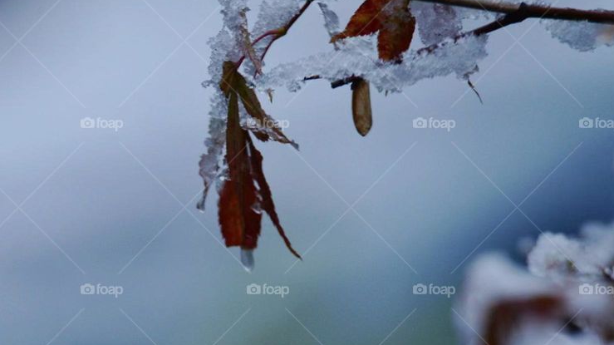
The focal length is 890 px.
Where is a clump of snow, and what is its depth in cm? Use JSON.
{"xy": [379, 69], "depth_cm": 27.0}
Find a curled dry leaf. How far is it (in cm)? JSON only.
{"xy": [247, 169], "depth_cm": 28.4}
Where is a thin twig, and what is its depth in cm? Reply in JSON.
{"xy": [482, 4], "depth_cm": 24.8}
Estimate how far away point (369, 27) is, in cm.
28.3
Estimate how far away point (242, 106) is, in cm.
28.4
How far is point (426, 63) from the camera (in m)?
0.267
